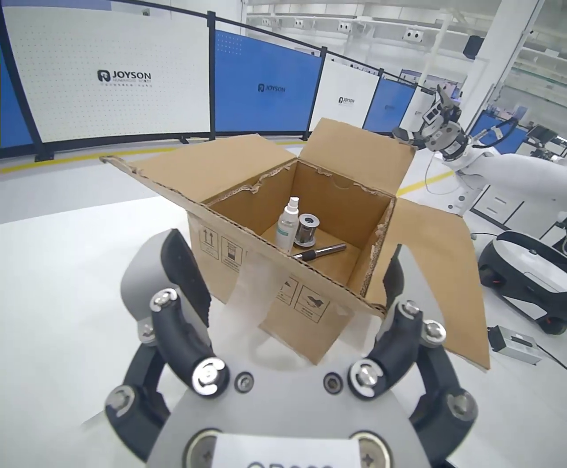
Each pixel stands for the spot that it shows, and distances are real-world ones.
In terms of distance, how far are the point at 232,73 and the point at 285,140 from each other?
3.648 feet

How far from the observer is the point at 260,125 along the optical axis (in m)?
2.760

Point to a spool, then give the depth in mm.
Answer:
[308, 229], 460 mm

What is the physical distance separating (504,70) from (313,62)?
584.2cm

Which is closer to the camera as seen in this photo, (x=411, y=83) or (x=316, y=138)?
(x=316, y=138)

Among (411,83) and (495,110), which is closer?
(411,83)

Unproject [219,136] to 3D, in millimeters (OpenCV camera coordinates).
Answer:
(-835, -1184, 2511)

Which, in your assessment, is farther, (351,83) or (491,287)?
(351,83)

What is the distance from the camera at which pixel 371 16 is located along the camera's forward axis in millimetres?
5756

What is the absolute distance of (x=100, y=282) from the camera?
338 millimetres

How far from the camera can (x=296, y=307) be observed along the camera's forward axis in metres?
0.259

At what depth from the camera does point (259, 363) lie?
0.301 m

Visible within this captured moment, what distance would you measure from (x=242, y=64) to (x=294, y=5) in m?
5.940

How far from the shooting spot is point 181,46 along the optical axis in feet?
5.779

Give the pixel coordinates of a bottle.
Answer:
[285,225]

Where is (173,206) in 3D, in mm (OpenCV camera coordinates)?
(-285, -70, 515)

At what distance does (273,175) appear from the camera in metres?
0.422

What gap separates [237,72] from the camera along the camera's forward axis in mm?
2180

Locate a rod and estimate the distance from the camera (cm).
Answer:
[319,252], 47.4 cm

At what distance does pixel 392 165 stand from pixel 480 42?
799.8cm
